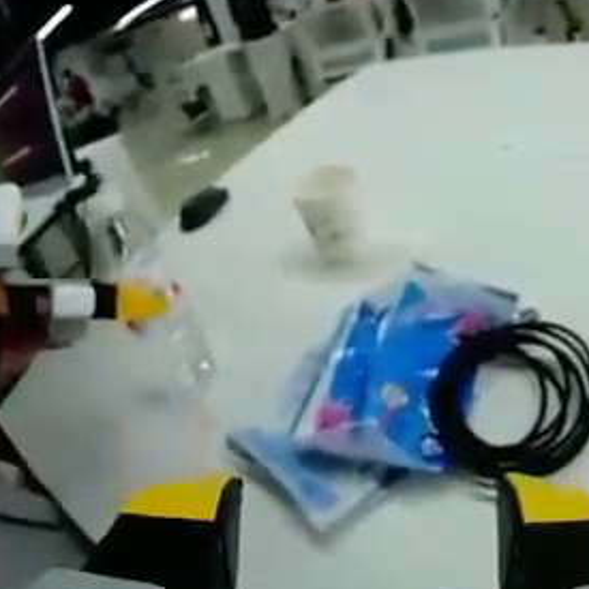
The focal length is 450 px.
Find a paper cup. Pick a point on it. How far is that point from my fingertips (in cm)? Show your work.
Where the fingertips would meet: pixel (395, 447), depth ≈ 12.8 cm
Paper cup: pixel (324, 200), depth ≈ 40.9 cm
Forward = object depth - fingertip depth = 40.9 - 12.8 = 28.1 cm
Right of the fingertips ≈ -4.1 cm
Down from the fingertips ≈ -11.2 cm
Straight-line distance = √(forward² + right² + down²) = √(28.1² + (-4.1)² + (-11.2)²) = 30.5 cm
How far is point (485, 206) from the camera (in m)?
0.47
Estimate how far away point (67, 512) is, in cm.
29.3
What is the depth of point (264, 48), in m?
3.17
